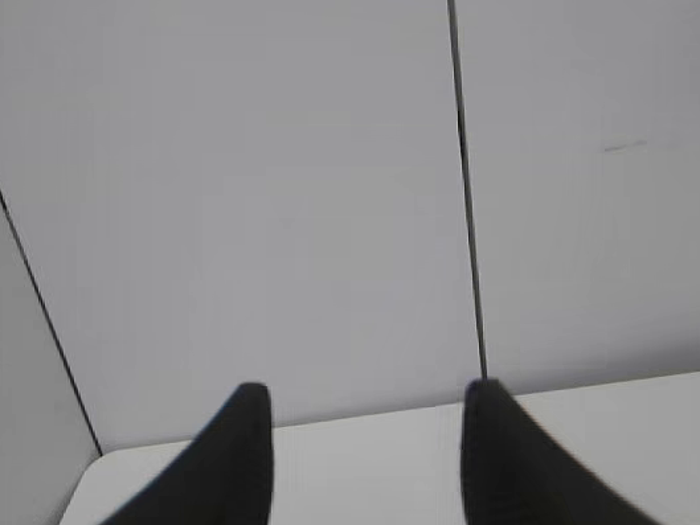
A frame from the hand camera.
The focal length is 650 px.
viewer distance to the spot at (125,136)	53.1 centimeters.
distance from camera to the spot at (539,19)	49.3 centimeters.
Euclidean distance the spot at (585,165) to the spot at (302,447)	37.1 centimeters.
